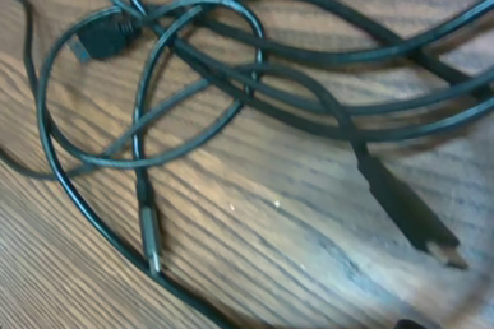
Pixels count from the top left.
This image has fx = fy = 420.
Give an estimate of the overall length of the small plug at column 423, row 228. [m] 0.048
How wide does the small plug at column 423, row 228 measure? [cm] 1.2
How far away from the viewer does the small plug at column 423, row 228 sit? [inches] 5.4
